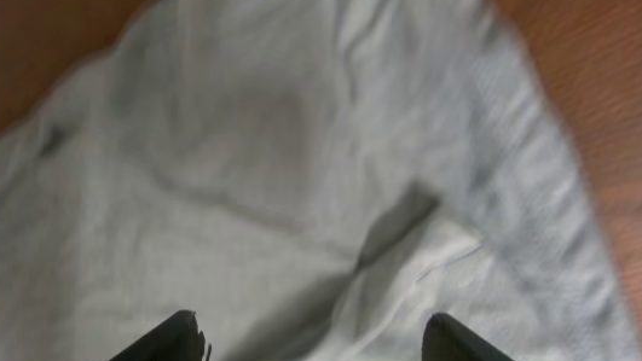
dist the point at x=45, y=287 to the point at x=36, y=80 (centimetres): 15.3
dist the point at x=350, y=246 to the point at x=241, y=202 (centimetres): 6.3
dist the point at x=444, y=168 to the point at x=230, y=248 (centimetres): 12.3
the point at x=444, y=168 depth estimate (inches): 6.7
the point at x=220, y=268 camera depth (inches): 8.8
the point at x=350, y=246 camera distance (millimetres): 193
